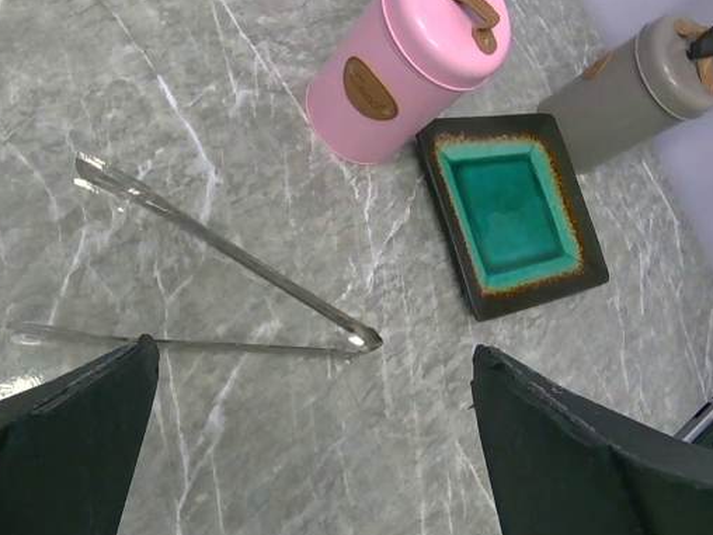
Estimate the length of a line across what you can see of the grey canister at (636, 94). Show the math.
True size ≈ 9.9 cm
Edge pixels: (610, 53), (660, 132)
Size in pixels = √((660 - 610)² + (132 - 53)²) = 93 px
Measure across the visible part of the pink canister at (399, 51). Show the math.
True size ≈ 9.4 cm
Edge pixels: (362, 14), (451, 103)
Size in pixels = √((451 - 362)² + (103 - 14)²) = 126 px
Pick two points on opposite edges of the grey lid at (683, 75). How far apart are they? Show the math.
True size ≈ 10.4 cm
Edge pixels: (648, 24), (708, 110)
Size in pixels = √((708 - 648)² + (110 - 24)²) = 105 px
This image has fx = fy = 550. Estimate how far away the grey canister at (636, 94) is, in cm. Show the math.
Depth = focal length · true size / size in pixels = 550 · 9.9 / 93 = 58.5 cm
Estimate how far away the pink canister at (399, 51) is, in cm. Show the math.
Depth = focal length · true size / size in pixels = 550 · 9.4 / 126 = 41.0 cm
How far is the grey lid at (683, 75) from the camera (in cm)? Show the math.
Depth = focal length · true size / size in pixels = 550 · 10.4 / 105 = 54.5 cm
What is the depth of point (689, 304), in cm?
71.8
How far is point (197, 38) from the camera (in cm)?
47.9
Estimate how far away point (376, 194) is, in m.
0.526
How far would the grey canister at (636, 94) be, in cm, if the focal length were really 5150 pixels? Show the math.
Depth = focal length · true size / size in pixels = 5150 · 9.9 / 93 = 548.2 cm
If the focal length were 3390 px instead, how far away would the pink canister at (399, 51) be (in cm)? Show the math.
Depth = focal length · true size / size in pixels = 3390 · 9.4 / 126 = 252.9 cm
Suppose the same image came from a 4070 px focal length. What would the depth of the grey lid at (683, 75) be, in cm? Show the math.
Depth = focal length · true size / size in pixels = 4070 · 10.4 / 105 = 403.1 cm
